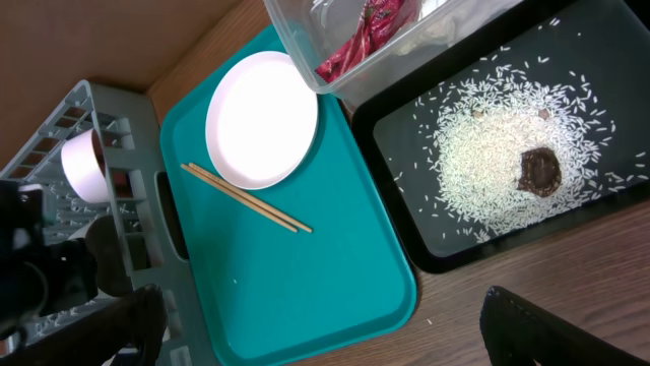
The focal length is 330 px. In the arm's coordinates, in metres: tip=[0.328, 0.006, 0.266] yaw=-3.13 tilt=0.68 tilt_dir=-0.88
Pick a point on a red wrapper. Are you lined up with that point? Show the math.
Red wrapper: pixel (382, 25)
Going straight down, the gripper lands at: (444, 236)
Offset right in the image: about -0.045 m
Offset up in the image: about 0.206 m
Image right, in the arm's axes = (cos(yaw), sin(yaw)) = (cos(-3.13), sin(-3.13)) = (-1.000, -0.012)
Image up, in the arm's axes = (-sin(yaw), cos(yaw)) = (0.012, -1.000)
Move = offset right * image right + offset up * image up = -0.045 * (-1.000, -0.012) + 0.206 * (0.012, -1.000) = (0.047, -0.205) m
New position = tip + move = (0.328, 0.006) + (0.047, -0.205) = (0.375, -0.199) m
Distance to move = sqrt(0.047^2 + (-0.205)^2) = 0.210 m
Lined up (within 0.02 m)? 0.210 >= 0.02, so no
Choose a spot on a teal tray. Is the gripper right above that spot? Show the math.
Teal tray: pixel (306, 293)
Going straight down, the gripper lands at: (444, 236)
Offset right in the image: about -0.163 m
Offset up in the image: about -0.076 m
Image right, in the arm's axes = (cos(yaw), sin(yaw)) = (cos(-3.13), sin(-3.13)) = (-1.000, -0.012)
Image up, in the arm's axes = (-sin(yaw), cos(yaw)) = (0.012, -1.000)
Move = offset right * image right + offset up * image up = -0.163 * (-1.000, -0.012) + (-0.076) * (0.012, -1.000) = (0.162, 0.078) m
New position = tip + move = (0.328, 0.006) + (0.162, 0.078) = (0.490, 0.084) m
Distance to move = sqrt(0.162^2 + 0.078^2) = 0.180 m
Lined up (within 0.02 m)? 0.180 >= 0.02, so no
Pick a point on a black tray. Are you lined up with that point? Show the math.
Black tray: pixel (605, 19)
Going straight down, the gripper lands at: (444, 236)
Offset right in the image: about 0.139 m
Offset up in the image: about 0.192 m
Image right, in the arm's axes = (cos(yaw), sin(yaw)) = (cos(-3.13), sin(-3.13)) = (-1.000, -0.012)
Image up, in the arm's axes = (-sin(yaw), cos(yaw)) = (0.012, -1.000)
Move = offset right * image right + offset up * image up = 0.139 * (-1.000, -0.012) + 0.192 * (0.012, -1.000) = (-0.137, -0.194) m
New position = tip + move = (0.328, 0.006) + (-0.137, -0.194) = (0.191, -0.188) m
Distance to move = sqrt((-0.137)^2 + (-0.194)^2) = 0.237 m
Lined up (within 0.02 m)? 0.237 >= 0.02, so no
